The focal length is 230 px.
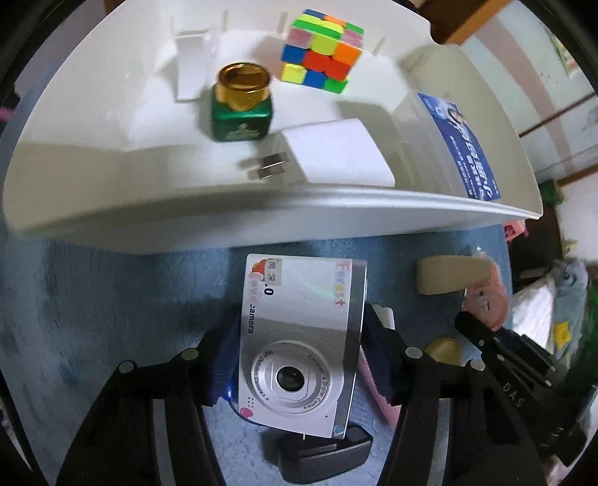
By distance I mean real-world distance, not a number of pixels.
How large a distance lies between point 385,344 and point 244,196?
74mm

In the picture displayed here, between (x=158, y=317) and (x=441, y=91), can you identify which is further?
(x=441, y=91)

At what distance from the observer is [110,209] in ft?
0.115

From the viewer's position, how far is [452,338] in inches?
6.14

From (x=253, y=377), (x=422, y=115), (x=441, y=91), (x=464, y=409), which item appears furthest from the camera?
(x=441, y=91)

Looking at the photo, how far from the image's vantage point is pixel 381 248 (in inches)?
5.78

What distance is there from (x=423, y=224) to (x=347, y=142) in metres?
0.060

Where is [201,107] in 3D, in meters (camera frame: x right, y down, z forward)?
(-0.069, -0.101, 0.129)

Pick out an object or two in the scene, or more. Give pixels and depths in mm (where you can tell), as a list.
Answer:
- dark stand (325, 452)
- white charger (336, 153): 113 mm
- colour cube (321, 52)
- white bin (186, 220)
- blue-labelled box (459, 146): 105 mm

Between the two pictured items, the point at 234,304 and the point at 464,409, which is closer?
the point at 464,409

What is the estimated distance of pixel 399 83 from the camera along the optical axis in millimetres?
197

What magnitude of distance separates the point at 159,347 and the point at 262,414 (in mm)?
65

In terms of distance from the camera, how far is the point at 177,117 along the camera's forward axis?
122 mm

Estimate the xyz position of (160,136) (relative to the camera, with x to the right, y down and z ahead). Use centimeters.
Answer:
(-9.2, -7.5, 11.7)

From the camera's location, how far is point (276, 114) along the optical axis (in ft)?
0.470

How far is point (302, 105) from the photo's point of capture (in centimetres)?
15.1

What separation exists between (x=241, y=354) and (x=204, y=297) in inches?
1.44

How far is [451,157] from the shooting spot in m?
0.101
